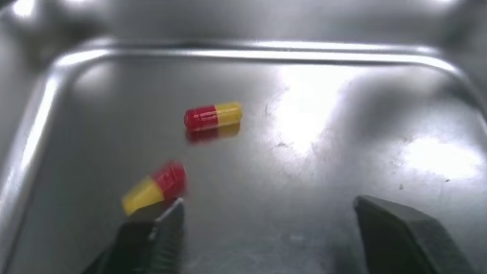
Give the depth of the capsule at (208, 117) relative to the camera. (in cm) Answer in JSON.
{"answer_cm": 12.5}
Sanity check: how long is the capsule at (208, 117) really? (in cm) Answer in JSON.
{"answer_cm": 2.0}
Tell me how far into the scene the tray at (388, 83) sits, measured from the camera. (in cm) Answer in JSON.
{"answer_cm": 14.3}
